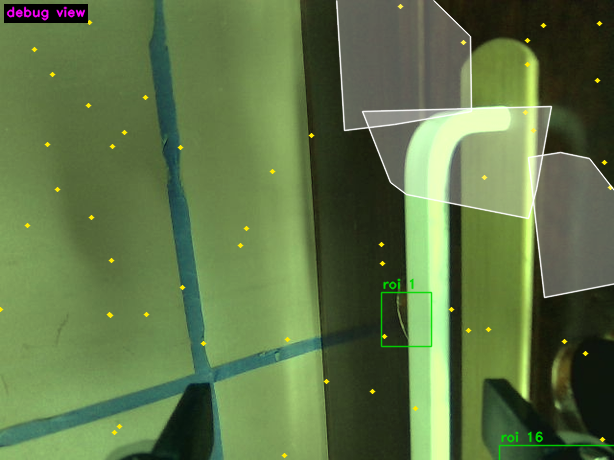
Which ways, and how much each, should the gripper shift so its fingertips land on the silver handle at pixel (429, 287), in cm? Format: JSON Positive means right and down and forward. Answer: {"right_cm": 2.6, "down_cm": -4.2, "forward_cm": -1.6}
